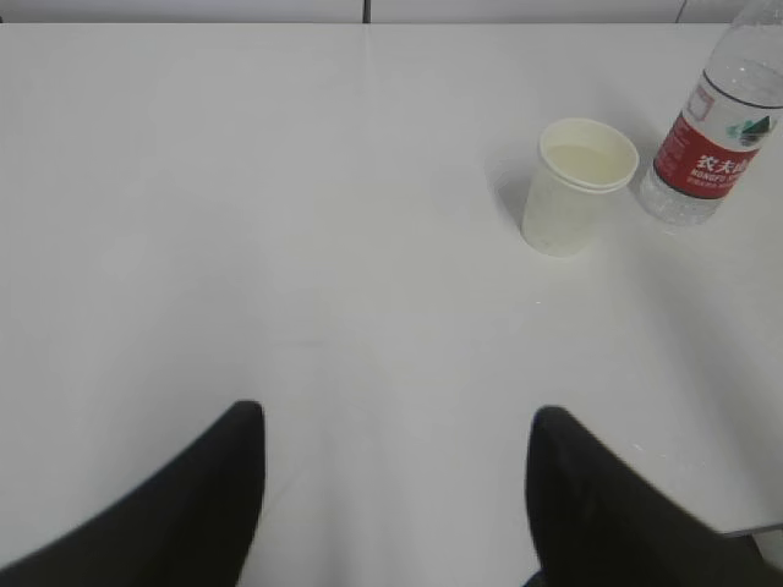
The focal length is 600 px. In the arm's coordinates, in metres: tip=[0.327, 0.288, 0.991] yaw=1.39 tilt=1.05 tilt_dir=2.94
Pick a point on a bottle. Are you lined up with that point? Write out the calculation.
Bottle: pixel (715, 141)
Spot straight below the gripper: below the picture
Error right in the picture ≈ 0.232 m
Error up in the picture ≈ 0.294 m
Picture right, in the arm's axes = (cos(yaw), sin(yaw)) = (cos(1.39), sin(1.39)) = (0.180, 0.984)
Picture up, in the arm's axes = (-sin(yaw), cos(yaw)) = (-0.984, 0.180)
Move = error right * picture right + error up * picture up = 0.232 * (0.180, 0.984) + 0.294 * (-0.984, 0.180) = (-0.248, 0.281) m
Target = tip + move = (0.327, 0.288) + (-0.248, 0.281) = (0.079, 0.569) m
Distance to move = sqrt((-0.248)^2 + 0.281^2) = 0.375 m
Lined up (within 0.02 m)? 0.375 >= 0.02, so no
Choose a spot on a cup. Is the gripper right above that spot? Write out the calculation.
Cup: pixel (575, 187)
Spot straight below the gripper: below the picture
Error right in the picture ≈ 0.125 m
Error up in the picture ≈ 0.244 m
Picture right, in the arm's axes = (cos(yaw), sin(yaw)) = (cos(1.39), sin(1.39)) = (0.180, 0.984)
Picture up, in the arm's axes = (-sin(yaw), cos(yaw)) = (-0.984, 0.180)
Move = error right * picture right + error up * picture up = 0.125 * (0.180, 0.984) + 0.244 * (-0.984, 0.180) = (-0.218, 0.167) m
Target = tip + move = (0.327, 0.288) + (-0.218, 0.167) = (0.109, 0.455) m
Distance to move = sqrt((-0.218)^2 + 0.167^2) = 0.275 m
Lined up (within 0.02 m)? 0.275 >= 0.02, so no
